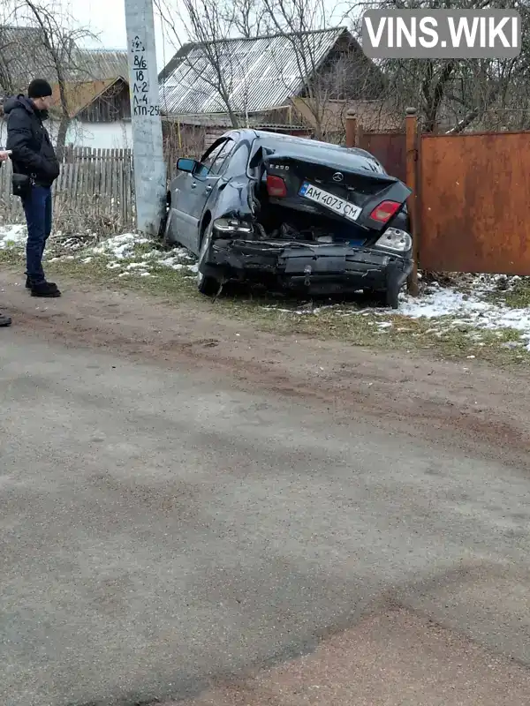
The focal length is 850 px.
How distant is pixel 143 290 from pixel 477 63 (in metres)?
8.64

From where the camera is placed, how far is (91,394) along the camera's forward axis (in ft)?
18.0

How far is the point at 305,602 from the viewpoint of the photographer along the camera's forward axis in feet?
9.93

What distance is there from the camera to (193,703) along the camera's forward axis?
250 centimetres

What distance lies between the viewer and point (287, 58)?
2620 centimetres

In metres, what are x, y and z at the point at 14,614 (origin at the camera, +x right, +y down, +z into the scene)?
(-0.88, 0.92, 2.96)

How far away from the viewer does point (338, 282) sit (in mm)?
7746

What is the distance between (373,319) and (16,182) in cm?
360

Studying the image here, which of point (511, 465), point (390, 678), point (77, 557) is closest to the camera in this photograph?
point (390, 678)

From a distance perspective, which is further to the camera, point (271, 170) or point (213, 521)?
point (271, 170)

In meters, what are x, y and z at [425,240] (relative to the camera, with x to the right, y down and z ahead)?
(1.65, -1.16, 8.69)

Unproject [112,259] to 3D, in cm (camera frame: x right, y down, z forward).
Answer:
(-192, -117, 1064)

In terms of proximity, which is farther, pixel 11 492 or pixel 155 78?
pixel 155 78

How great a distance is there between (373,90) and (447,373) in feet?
37.7

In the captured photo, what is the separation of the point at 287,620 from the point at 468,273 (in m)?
6.59

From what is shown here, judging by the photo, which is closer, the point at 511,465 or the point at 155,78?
the point at 511,465

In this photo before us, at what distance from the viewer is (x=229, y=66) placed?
18.5m

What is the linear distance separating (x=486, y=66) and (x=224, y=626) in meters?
13.8

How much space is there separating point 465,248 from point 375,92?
8.56 m

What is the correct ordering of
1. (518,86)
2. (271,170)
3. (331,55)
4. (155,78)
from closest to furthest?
(271,170)
(155,78)
(518,86)
(331,55)

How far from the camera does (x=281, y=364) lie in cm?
620

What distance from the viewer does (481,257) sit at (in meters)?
8.50

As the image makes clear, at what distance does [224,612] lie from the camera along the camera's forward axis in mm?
2969
